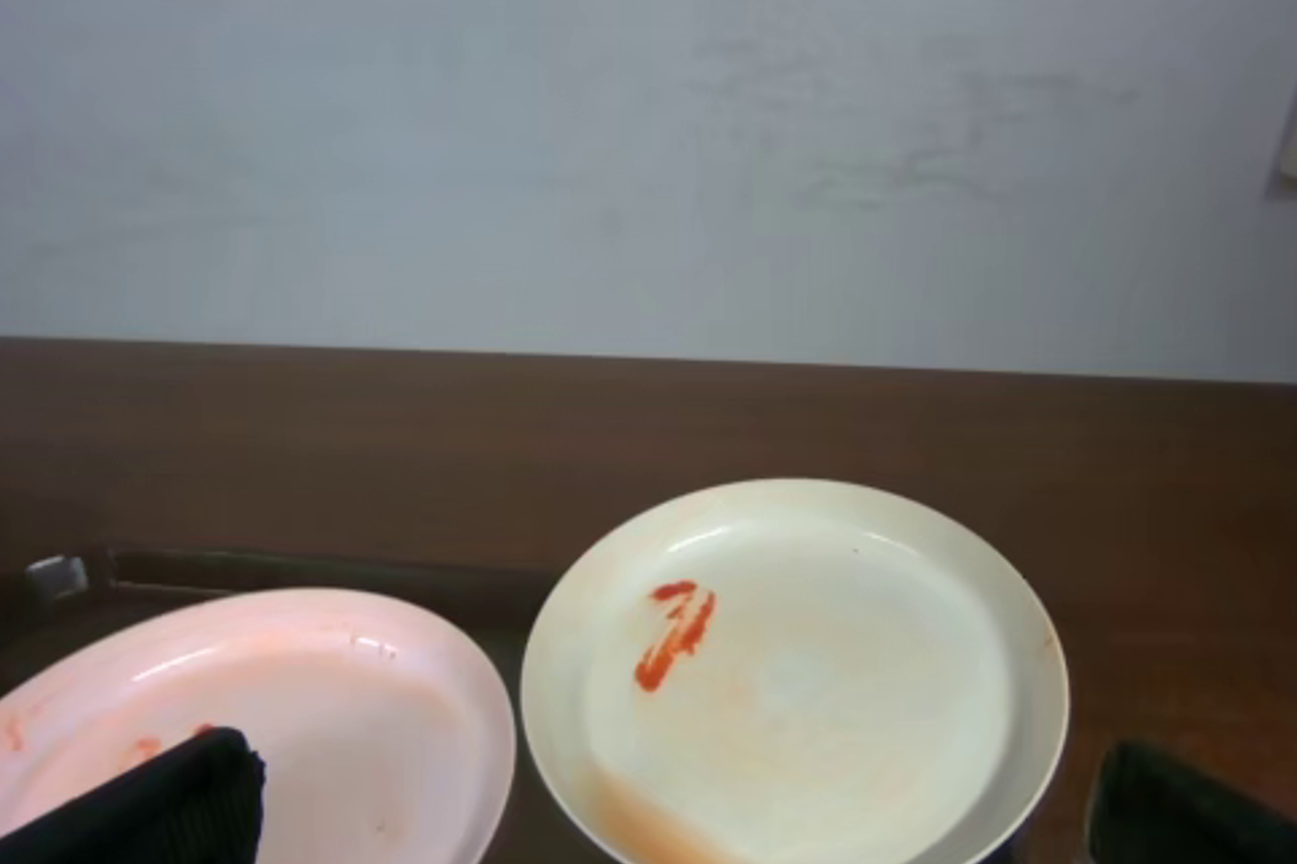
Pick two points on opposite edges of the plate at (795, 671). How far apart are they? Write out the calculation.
Actual span ≈ 19.8 cm
Opposite edges: (523, 695), (1066, 695)
Span in pixels = 1066 − 523 = 543 px
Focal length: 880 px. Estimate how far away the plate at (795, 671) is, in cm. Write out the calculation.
Depth = focal length × actual span / span in pixels = 880 × 19.8 / 543 = 32.1 cm
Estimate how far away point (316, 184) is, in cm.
58.7
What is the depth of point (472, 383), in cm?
59.5
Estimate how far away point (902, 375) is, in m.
0.620
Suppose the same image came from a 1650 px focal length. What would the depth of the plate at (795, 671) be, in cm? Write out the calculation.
Depth = focal length × actual span / span in pixels = 1650 × 19.8 / 543 = 60.2 cm
